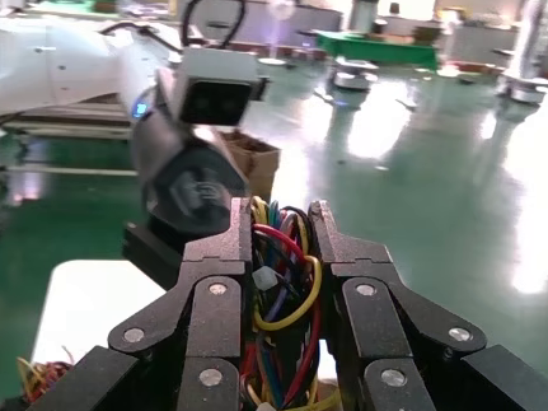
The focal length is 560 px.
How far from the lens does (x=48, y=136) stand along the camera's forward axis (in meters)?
3.910

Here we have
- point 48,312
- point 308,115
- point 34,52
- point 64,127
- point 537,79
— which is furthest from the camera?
point 537,79

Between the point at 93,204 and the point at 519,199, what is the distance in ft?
9.747

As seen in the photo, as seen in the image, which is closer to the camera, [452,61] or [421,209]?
[421,209]

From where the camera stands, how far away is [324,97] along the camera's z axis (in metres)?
6.048

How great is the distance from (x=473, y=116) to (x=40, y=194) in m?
4.718

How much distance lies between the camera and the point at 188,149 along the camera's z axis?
0.376 m

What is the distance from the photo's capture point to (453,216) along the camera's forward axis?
12.033 ft

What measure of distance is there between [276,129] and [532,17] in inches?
165.41

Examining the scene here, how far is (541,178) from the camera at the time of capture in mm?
4597

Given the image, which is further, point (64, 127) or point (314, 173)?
point (314, 173)

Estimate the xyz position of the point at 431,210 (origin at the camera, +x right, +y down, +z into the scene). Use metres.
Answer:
(1.030, 0.035, 3.706)

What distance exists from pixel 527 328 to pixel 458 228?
38.89 inches

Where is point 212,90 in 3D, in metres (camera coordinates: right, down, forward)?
(-0.037, -0.069, 0.336)

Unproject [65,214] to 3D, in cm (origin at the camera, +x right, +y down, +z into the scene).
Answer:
(-114.1, 4.9, 297.1)

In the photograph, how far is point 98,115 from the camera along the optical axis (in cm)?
324.7

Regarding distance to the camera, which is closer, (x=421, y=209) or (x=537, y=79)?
(x=421, y=209)

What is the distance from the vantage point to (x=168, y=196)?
0.355 metres

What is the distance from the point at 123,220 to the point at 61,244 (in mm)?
400

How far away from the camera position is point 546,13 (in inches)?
274.66

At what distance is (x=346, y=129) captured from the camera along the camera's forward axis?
511.4 cm

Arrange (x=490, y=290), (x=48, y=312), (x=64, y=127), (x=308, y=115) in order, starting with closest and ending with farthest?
(x=48, y=312)
(x=490, y=290)
(x=64, y=127)
(x=308, y=115)

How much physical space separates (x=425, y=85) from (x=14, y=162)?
5353mm
